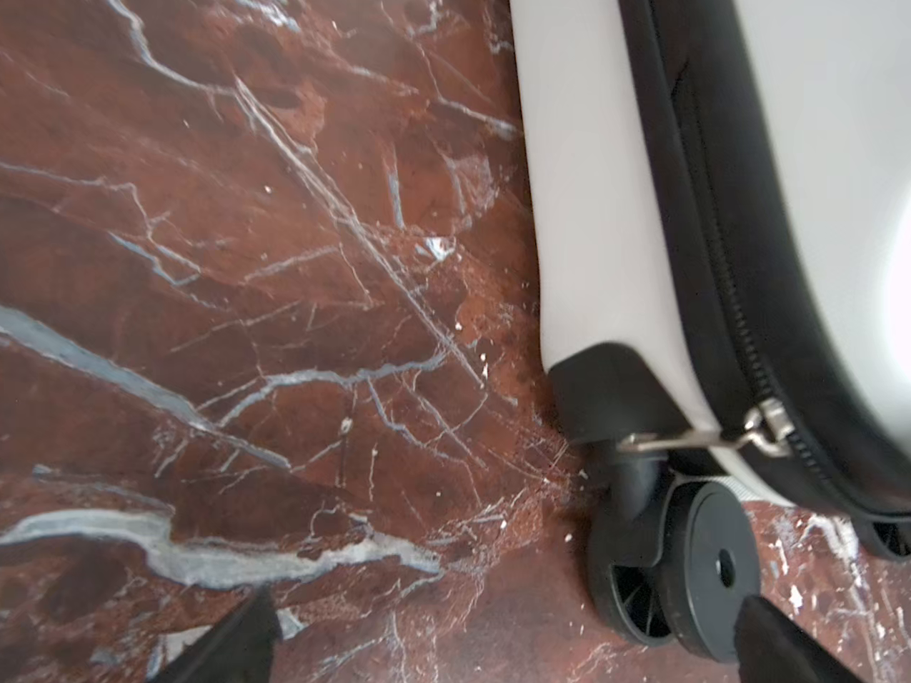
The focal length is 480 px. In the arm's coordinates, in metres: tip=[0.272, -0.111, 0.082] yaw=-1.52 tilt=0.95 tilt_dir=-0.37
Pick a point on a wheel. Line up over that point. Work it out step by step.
Wheel: at (709, 565)
Spot straight below the gripper: (383, 600)
Gap right in the image ≈ 0.100 m
Gap up in the image ≈ 0.008 m
Image right, in the arm's axes = (cos(yaw), sin(yaw)) = (cos(-1.52), sin(-1.52)) = (0.051, -0.999)
Image up, in the arm's axes = (-sin(yaw), cos(yaw)) = (0.999, 0.051)
Move = gap right × image right + gap up × image up = 0.100 × (0.051, -0.999) + 0.008 × (0.999, 0.051) = (0.013, -0.099) m
Target = tip + move = (0.272, -0.111) + (0.013, -0.099) = (0.285, -0.210) m
Distance to move = √(0.013² + (-0.099)²) = 0.100 m
Lined up to begin with (within 0.02 m)? 0.100 ≥ 0.02, so no
